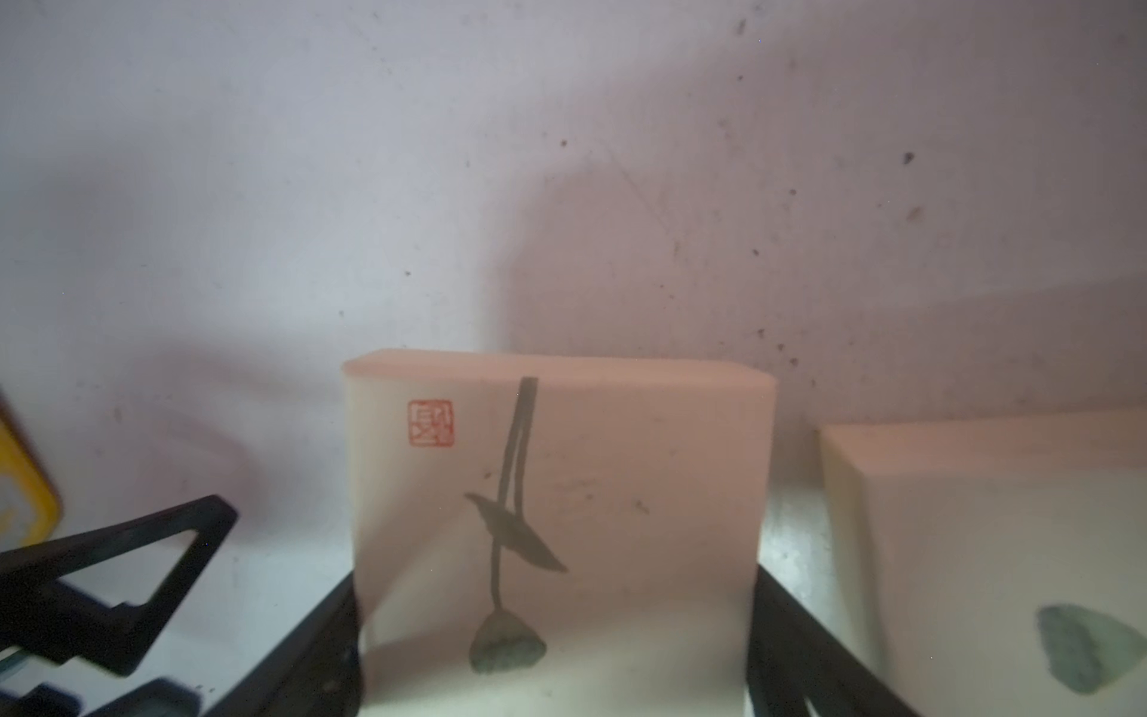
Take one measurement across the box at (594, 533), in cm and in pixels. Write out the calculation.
Real span ~ 8.7 cm
Edges: (353, 533), (758, 533)
Span in the image = 758 - 353 = 405 px
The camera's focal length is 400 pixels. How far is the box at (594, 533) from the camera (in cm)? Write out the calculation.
Depth = focal length * real span / span in the image = 400 * 8.7 / 405 = 8.6 cm
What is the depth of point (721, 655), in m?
0.089
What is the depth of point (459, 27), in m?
0.130
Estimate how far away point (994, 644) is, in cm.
8.0
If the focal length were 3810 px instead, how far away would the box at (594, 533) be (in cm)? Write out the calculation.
Depth = focal length * real span / span in the image = 3810 * 8.7 / 405 = 81.8 cm
